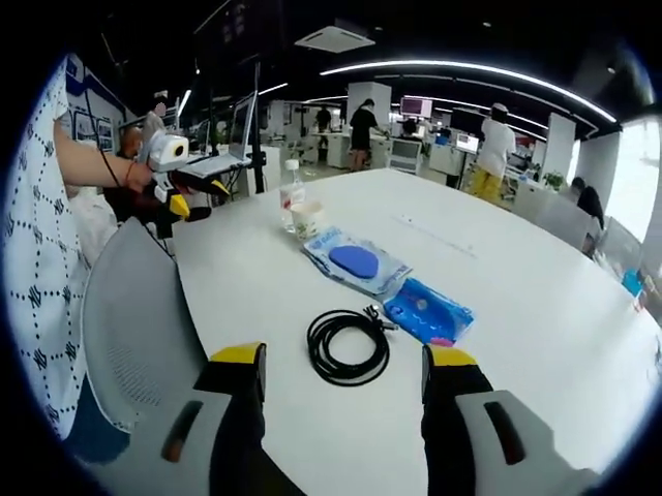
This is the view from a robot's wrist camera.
Operator: Depth reading at the point at (417, 404)?
A: 2.1 inches
B: 8.1 inches
C: 4.1 inches
Robot: B
Operator: What depth does the camera see the point at (358, 153) at?
A: 299.5 inches
B: 139.6 inches
Robot: B
Operator: Need the farther of the point at (280, 227) and the point at (456, 162) from the camera.
A: the point at (456, 162)
B: the point at (280, 227)
Robot: A
Operator: Camera-to-point at (382, 158) range?
A: 289.6 inches
B: 137.6 inches
Robot: B
Operator: Is the point at (415, 198) further back in the scene than the point at (397, 244)?
A: Yes
B: No
Robot: A
Operator: Determine the distance from the point at (456, 162) to the point at (280, 227).
A: 184.0 inches
B: 277.0 inches
Robot: A
